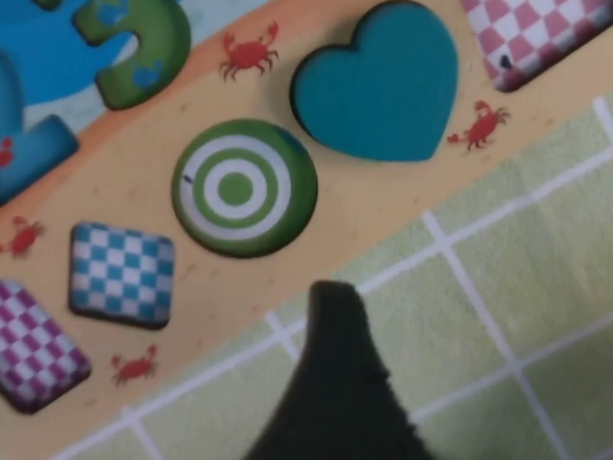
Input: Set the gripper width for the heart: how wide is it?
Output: I'd say 0.037 meters.
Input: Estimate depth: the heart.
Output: Around 0.166 meters.
